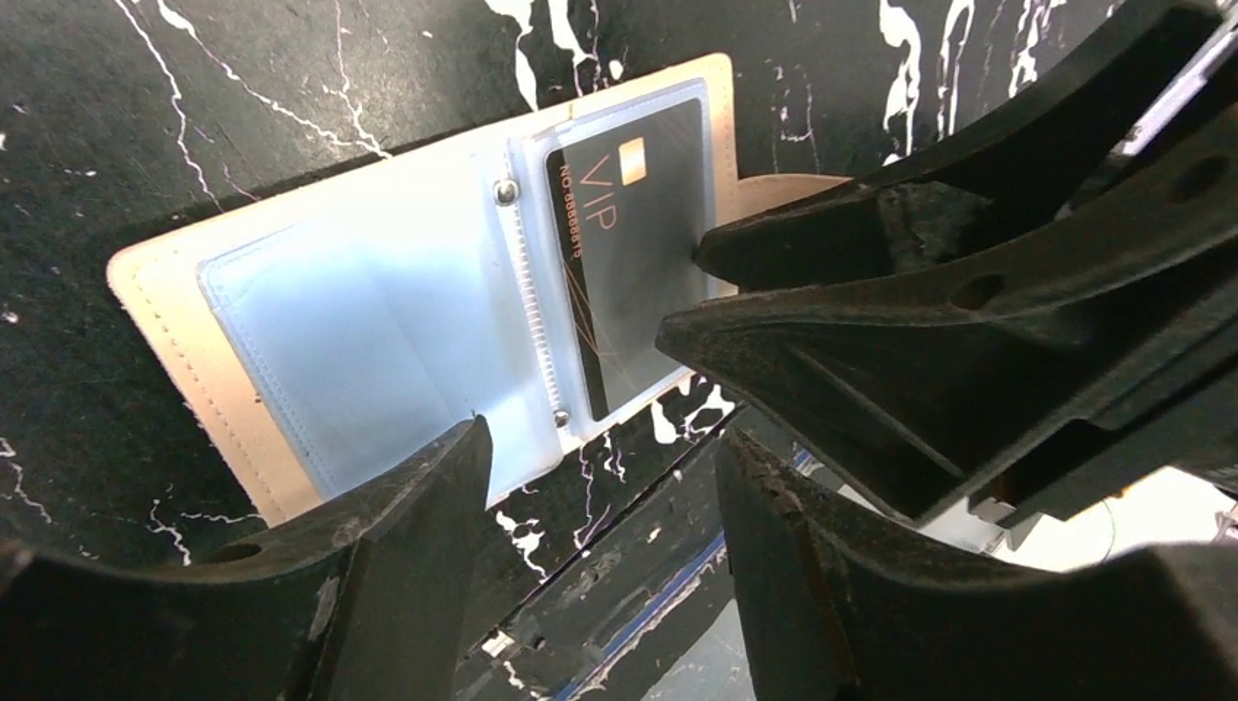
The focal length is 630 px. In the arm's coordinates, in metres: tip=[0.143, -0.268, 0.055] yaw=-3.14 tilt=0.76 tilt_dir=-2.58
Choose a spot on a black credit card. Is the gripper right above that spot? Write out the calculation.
Black credit card: at (625, 175)
Where the gripper would land: (516, 371)
Gap right in the image ≈ 0.036 m
Gap up in the image ≈ 0.049 m
Image right, in the arm's axes = (cos(yaw), sin(yaw)) = (cos(-3.14), sin(-3.14)) = (-1.000, -0.002)
Image up, in the arm's axes = (-sin(yaw), cos(yaw)) = (0.002, -1.000)
Move = gap right * image right + gap up * image up = 0.036 * (-1.000, -0.002) + 0.049 * (0.002, -1.000) = (-0.036, -0.049) m
Target = tip + move = (0.143, -0.268) + (-0.036, -0.049) = (0.107, -0.317) m
Distance to move = sqrt((-0.036)^2 + (-0.049)^2) = 0.061 m
Lined up (within 0.02 m)? 0.061 >= 0.02, so no
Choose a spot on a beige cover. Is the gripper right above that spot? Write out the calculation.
Beige cover: at (152, 269)
Where the gripper would land: (516, 371)
Gap right in the image ≈ -0.072 m
Gap up in the image ≈ 0.048 m
Image right, in the arm's axes = (cos(yaw), sin(yaw)) = (cos(-3.14), sin(-3.14)) = (-1.000, -0.002)
Image up, in the arm's axes = (-sin(yaw), cos(yaw)) = (0.002, -1.000)
Move = gap right * image right + gap up * image up = -0.072 * (-1.000, -0.002) + 0.048 * (0.002, -1.000) = (0.072, -0.048) m
Target = tip + move = (0.143, -0.268) + (0.072, -0.048) = (0.215, -0.316) m
Distance to move = sqrt(0.072^2 + (-0.048)^2) = 0.087 m
Lined up (within 0.02 m)? 0.087 >= 0.02, so no
